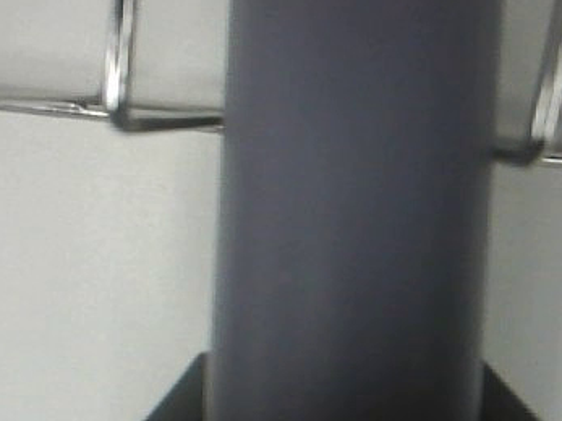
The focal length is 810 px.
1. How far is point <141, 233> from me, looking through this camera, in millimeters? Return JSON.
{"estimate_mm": 190}
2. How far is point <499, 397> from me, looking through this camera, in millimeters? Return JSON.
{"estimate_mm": 100}
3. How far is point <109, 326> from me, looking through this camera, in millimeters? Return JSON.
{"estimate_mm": 195}
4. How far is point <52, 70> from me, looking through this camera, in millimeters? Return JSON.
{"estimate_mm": 184}
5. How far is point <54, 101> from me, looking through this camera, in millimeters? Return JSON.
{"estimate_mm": 186}
